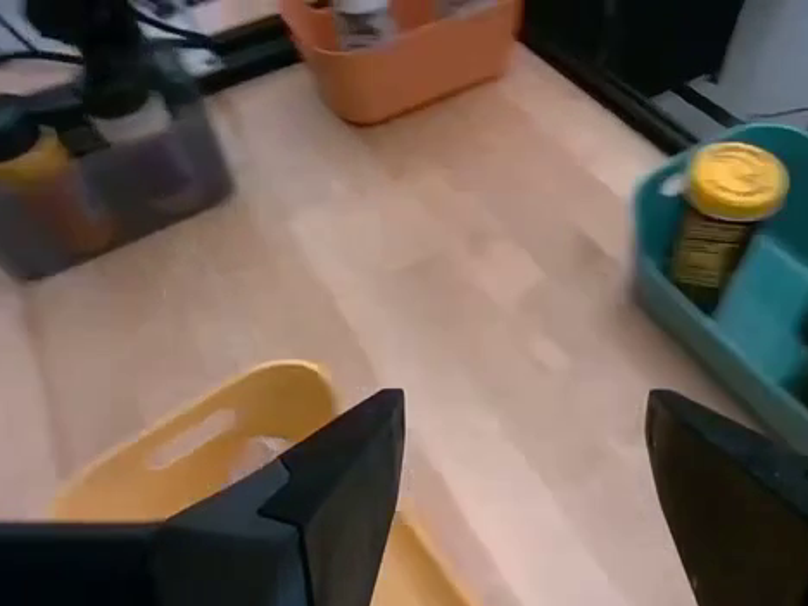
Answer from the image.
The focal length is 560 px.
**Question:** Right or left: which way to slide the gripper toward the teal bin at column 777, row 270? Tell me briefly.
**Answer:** Easy: right.

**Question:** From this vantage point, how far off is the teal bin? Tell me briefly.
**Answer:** 39.5 cm from the camera.

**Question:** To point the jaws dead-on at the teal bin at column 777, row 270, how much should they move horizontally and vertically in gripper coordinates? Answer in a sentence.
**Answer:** The gripper should go 20.4 cm to the right and 5.4 cm down.

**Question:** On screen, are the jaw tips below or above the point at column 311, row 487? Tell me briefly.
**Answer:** In the 2D image, the jaw tips are above the point at column 311, row 487.

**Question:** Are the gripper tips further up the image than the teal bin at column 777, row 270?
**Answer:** No.

